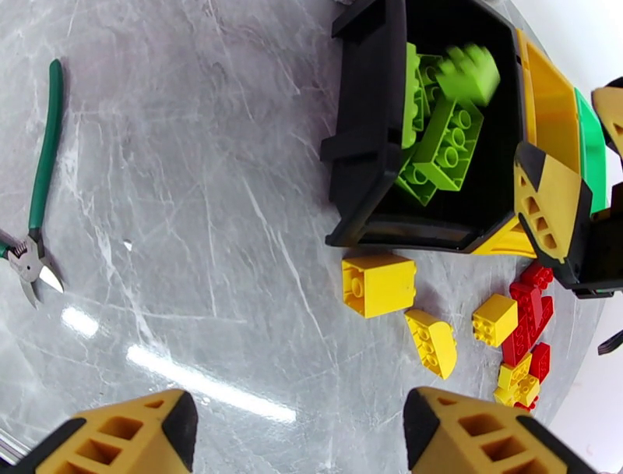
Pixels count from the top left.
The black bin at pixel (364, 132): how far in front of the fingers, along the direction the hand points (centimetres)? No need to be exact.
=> 10 cm.
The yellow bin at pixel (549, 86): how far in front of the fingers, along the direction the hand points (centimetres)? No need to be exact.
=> 20 cm.
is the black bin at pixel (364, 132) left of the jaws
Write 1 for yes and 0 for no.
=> 0
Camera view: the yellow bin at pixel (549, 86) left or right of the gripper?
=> Right.
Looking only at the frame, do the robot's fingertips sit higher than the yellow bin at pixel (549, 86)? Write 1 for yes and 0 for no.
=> 0.
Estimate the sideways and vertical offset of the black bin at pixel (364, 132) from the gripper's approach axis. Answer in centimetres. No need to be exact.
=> Right 3 cm / up 6 cm.
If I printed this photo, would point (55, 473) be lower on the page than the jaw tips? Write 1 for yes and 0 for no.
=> 1.
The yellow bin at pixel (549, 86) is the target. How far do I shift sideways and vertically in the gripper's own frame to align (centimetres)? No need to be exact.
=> Right 24 cm / up 12 cm.
